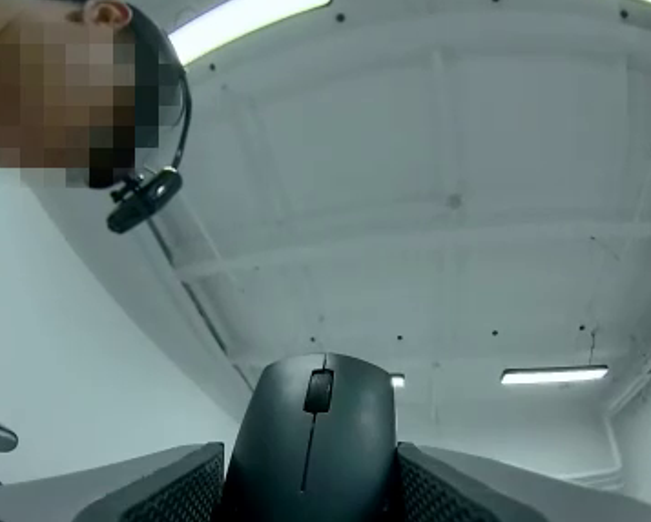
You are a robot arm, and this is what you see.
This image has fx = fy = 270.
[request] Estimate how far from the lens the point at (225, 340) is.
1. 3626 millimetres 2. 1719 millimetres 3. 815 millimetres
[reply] 1. 3626 millimetres
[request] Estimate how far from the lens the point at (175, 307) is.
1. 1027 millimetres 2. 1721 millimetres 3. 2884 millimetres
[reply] 3. 2884 millimetres
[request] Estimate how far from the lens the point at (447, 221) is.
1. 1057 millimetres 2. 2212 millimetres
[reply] 2. 2212 millimetres
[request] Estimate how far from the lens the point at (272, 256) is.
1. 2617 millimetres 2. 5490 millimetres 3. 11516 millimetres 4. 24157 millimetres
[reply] 1. 2617 millimetres
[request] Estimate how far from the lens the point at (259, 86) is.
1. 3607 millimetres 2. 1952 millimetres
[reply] 2. 1952 millimetres
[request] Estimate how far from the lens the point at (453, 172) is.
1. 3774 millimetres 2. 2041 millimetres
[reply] 2. 2041 millimetres
